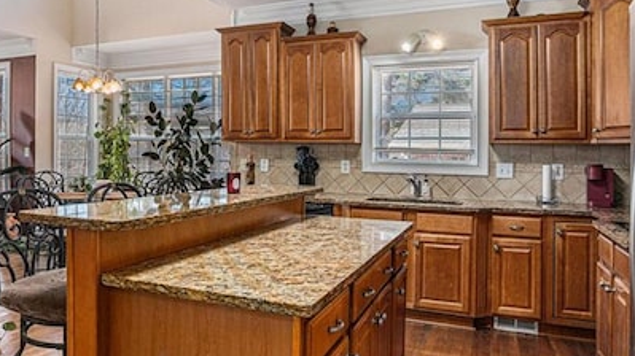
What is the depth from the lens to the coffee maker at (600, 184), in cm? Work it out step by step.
Opposite edges: (599, 163), (600, 209)
True size parallel to the image plane ≈ 33.9 cm
Size in the image = sqrt((600 - 599)^2 + (209 - 163)^2) = 46 px
Focal length ≈ 520 px
Depth = focal length * true size / size in the image = 520 * 33.9 / 46 = 383.2 cm
